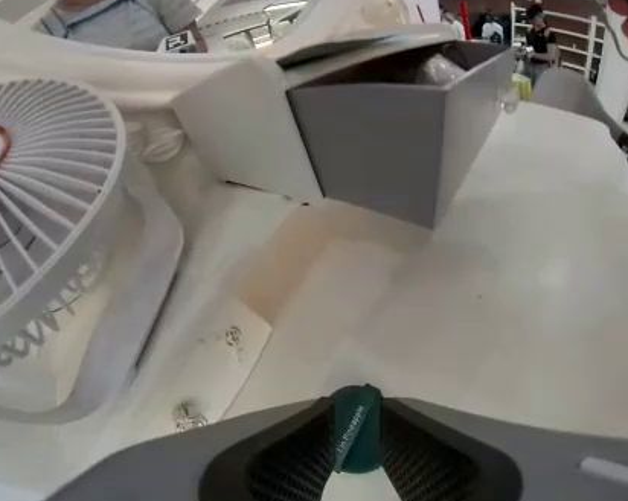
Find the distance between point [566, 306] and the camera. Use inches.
4.3 in
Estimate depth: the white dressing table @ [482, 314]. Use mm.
137 mm
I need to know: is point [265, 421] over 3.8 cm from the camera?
yes
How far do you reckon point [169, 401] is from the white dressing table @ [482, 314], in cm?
22.8 cm
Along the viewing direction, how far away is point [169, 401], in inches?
4.9 in
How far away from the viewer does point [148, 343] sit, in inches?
4.2 in
